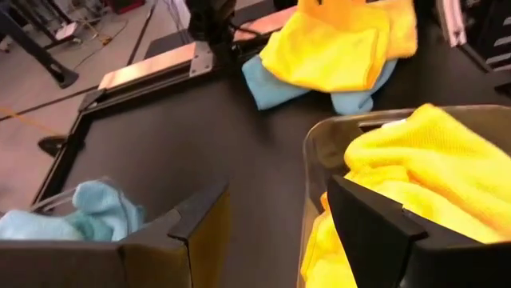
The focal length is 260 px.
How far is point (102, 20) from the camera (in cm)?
422.8
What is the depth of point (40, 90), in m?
3.257
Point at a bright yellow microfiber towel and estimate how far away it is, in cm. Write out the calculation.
Position in the image: (327, 53)
Edges: (267, 46), (416, 46)
Span in the image = 416 - 267 = 149 px
Actual span ≈ 22.1 cm
Distance from the camera = focal length * actual span / span in the image = 260 * 22.1 / 149 = 38.6 cm
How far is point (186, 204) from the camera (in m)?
0.078
